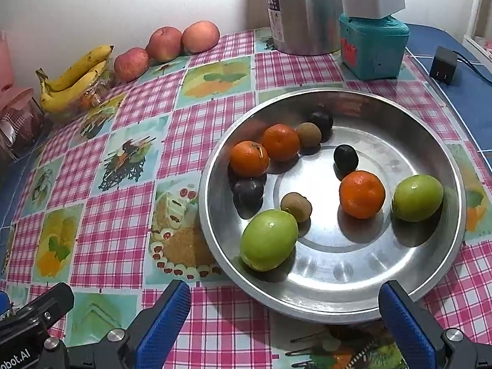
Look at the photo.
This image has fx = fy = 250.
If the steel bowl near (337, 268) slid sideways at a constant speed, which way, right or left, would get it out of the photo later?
left
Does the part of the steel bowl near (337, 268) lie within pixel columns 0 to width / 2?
no
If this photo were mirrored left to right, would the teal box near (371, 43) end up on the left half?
yes
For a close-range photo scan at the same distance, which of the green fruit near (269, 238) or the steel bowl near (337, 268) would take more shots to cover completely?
the steel bowl
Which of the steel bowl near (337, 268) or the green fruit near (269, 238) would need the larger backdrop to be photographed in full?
the steel bowl
